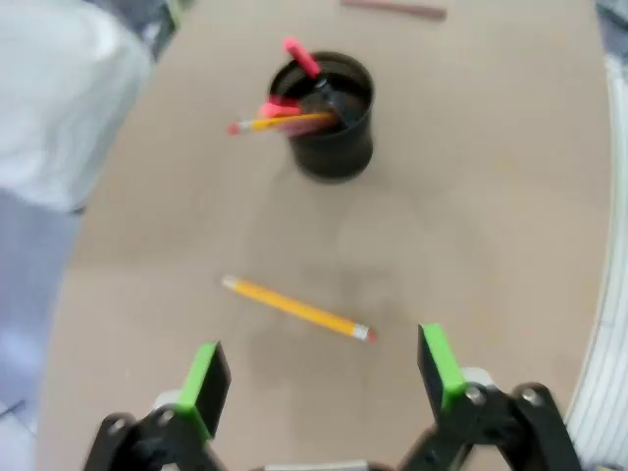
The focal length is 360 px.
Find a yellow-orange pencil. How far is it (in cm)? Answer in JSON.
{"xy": [242, 287], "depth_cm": 33.6}
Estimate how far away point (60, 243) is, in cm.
150.0
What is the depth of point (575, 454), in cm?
6.1
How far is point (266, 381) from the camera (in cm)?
32.0
